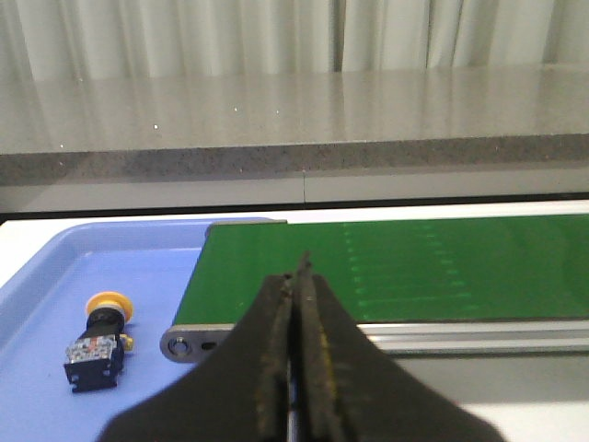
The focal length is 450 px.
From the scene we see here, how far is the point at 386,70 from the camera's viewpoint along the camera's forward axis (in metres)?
1.143

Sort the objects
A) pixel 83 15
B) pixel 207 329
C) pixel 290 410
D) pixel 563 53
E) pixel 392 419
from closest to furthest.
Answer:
pixel 392 419 → pixel 290 410 → pixel 207 329 → pixel 83 15 → pixel 563 53

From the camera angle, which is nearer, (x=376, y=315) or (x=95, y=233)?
(x=376, y=315)

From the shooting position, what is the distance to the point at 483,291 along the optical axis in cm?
32.7

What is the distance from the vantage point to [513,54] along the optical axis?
113.8 cm

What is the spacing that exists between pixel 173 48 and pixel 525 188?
2.828 feet

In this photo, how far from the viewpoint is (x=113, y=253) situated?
529mm

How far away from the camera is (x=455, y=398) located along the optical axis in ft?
1.077

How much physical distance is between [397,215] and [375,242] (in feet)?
0.722

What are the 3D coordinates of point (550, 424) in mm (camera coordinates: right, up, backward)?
(171, -150, -304)

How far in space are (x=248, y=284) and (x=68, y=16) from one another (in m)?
1.013

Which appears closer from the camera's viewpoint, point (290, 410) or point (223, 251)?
point (290, 410)

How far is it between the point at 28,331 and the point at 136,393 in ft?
0.468

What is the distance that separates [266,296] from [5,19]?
1.269 m

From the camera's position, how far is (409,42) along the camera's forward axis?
1.113 metres

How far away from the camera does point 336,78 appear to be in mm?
1056

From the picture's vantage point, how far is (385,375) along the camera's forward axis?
7.2 cm

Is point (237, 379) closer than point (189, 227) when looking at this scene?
Yes

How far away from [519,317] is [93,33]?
43.73 inches

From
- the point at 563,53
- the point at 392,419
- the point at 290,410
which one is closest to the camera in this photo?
the point at 392,419

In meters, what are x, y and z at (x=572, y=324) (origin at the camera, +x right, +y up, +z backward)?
(0.182, -0.081, -0.298)

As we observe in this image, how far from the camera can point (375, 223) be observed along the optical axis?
431mm

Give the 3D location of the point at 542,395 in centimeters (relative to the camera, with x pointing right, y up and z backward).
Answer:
(17.7, -13.9, -32.6)
